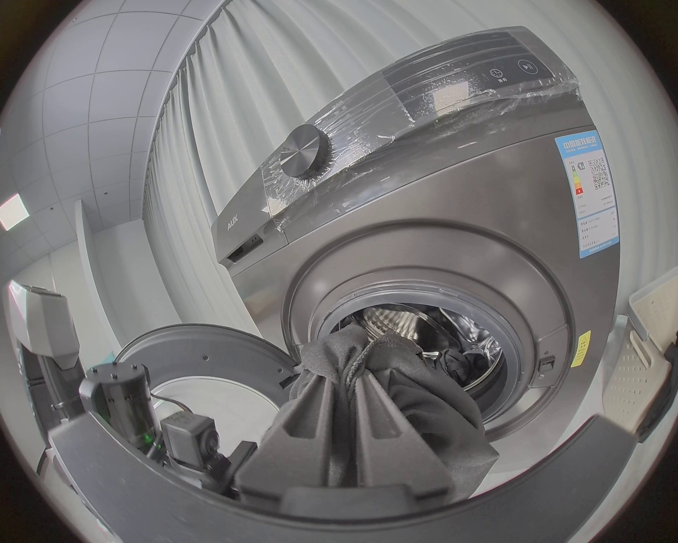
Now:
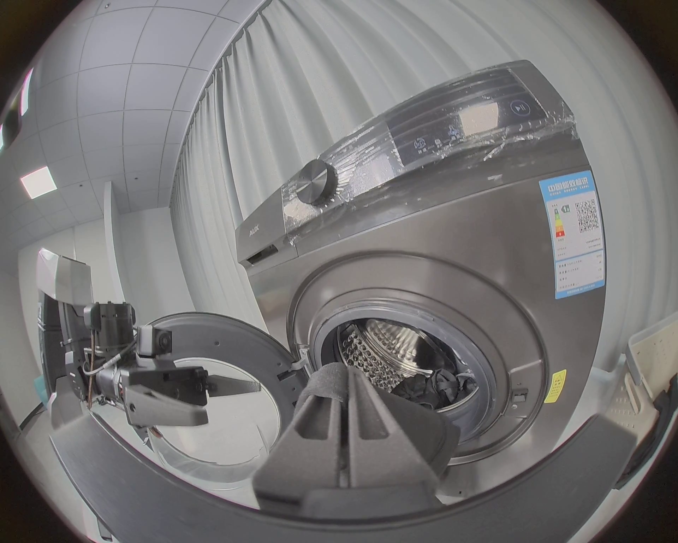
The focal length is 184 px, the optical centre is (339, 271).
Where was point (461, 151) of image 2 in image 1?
[477, 104]
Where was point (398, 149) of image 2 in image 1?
[405, 104]
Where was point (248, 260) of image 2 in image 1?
[229, 258]
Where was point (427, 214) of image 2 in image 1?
[443, 174]
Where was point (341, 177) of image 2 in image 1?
[336, 141]
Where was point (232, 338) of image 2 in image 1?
[223, 349]
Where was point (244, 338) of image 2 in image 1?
[236, 347]
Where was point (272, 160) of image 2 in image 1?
[244, 153]
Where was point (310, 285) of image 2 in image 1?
[305, 276]
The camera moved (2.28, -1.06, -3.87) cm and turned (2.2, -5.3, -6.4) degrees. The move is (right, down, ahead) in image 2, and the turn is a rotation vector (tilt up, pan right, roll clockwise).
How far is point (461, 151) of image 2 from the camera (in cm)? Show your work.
In image 1: (477, 104)
Lens distortion: too large to triangulate
Depth ≈ 12.4 cm
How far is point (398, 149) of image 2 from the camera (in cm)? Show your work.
In image 1: (405, 104)
Lens distortion: too large to triangulate
Depth ≈ 15.9 cm
